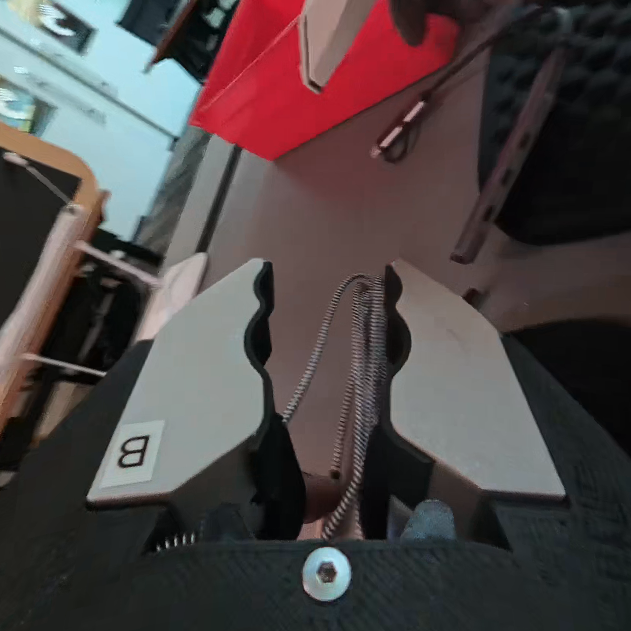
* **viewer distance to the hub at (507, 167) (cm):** 17.9
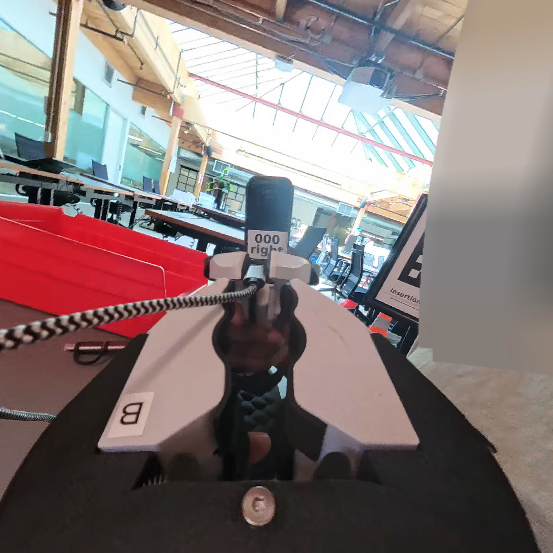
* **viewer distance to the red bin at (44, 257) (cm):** 32.6
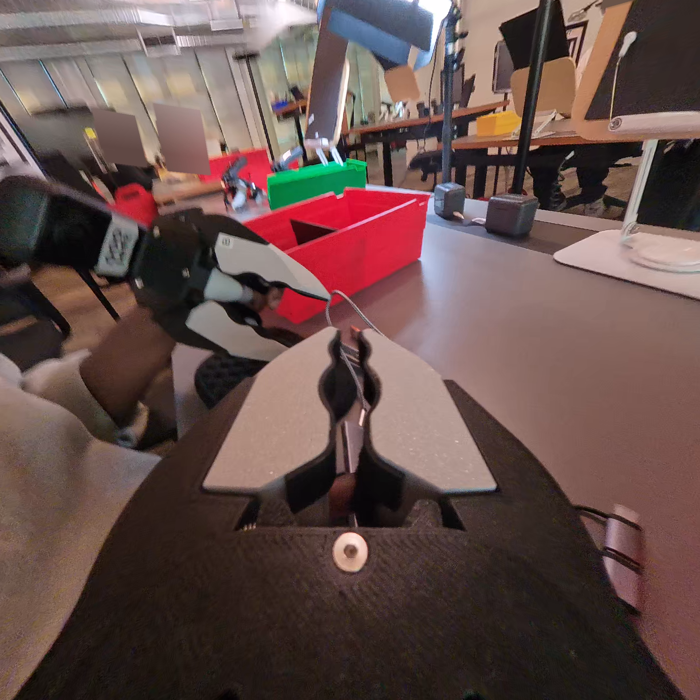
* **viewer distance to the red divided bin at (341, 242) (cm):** 38.5
